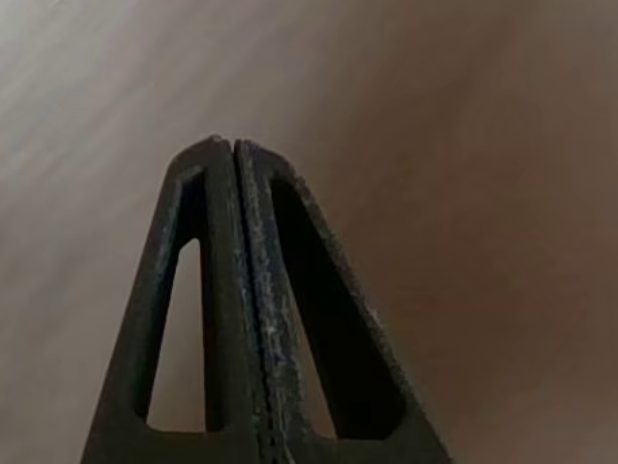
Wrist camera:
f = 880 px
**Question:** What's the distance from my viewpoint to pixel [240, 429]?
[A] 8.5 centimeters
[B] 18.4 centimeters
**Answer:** [A]

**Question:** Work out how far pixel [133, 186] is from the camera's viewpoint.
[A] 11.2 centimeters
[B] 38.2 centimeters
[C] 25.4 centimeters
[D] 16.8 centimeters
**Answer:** [D]

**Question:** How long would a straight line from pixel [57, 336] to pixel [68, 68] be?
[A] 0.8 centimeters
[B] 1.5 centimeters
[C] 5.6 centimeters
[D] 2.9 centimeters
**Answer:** [C]

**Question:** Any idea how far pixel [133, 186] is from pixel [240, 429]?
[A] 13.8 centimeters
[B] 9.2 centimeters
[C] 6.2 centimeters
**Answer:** [B]

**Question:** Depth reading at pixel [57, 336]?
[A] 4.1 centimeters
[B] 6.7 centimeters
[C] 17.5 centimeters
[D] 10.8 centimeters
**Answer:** [C]

